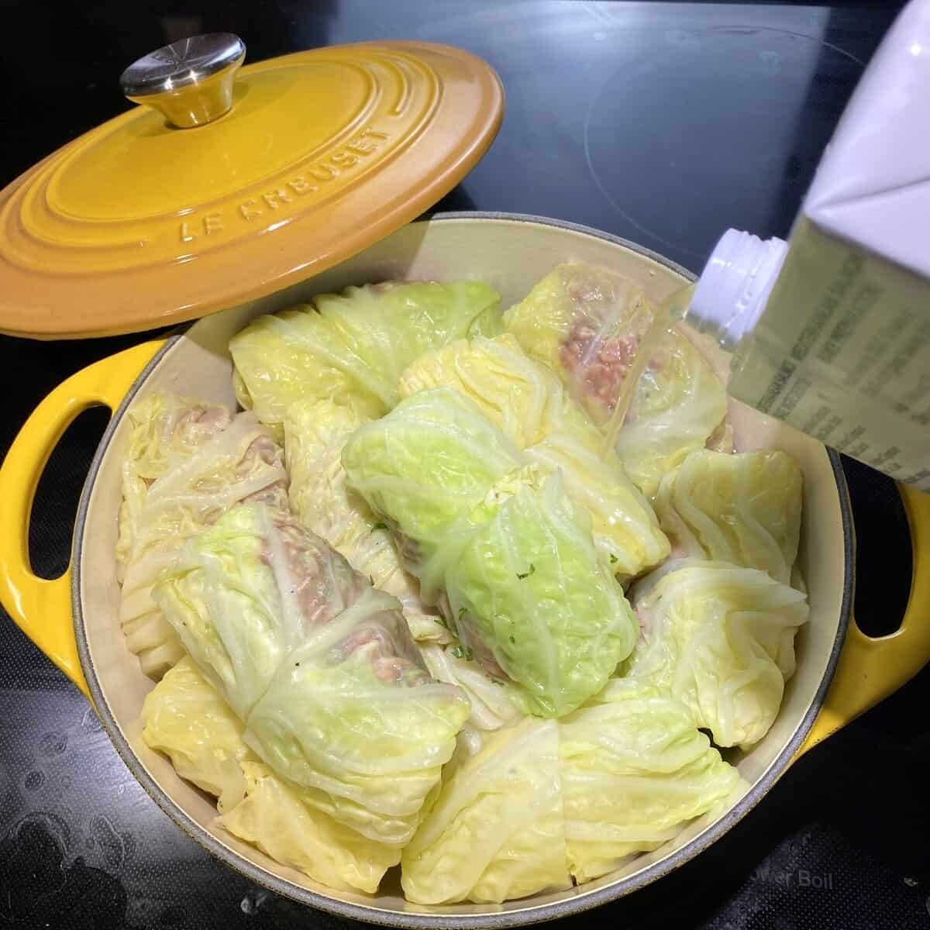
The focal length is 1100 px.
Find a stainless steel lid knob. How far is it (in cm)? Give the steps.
Position in the image: (187, 78)
Endpoints: (127, 97), (245, 56)
Apparent span = √((245 − 127)² + (97 − 56)²) = 125 px
Physical span ≈ 5.0 cm
Distance = focal length × physical span / apparent span = 1100 × 5.0 / 125 = 44.0 cm
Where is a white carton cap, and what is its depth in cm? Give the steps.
Position in the image: (735, 285)
Endpoints: (711, 334), (761, 239)
Apparent span = √((761 − 711)² + (334 − 239)²) = 107 px
Physical span ≈ 3.0 cm
Distance = focal length × physical span / apparent span = 1100 × 3.0 / 107 = 30.8 cm
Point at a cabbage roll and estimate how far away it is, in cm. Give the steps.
Position in the image: (315, 668)
Endpoints: (205, 531), (420, 807)
Apparent span = √((420 − 205)² + (807 − 531)²) = 350 px
Physical span ≈ 12.4 cm
Distance = focal length × physical span / apparent span = 1100 × 12.4 / 350 = 39.0 cm
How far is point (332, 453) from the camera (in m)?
0.469
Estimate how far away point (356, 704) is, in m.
0.378
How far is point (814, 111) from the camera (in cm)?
63.5
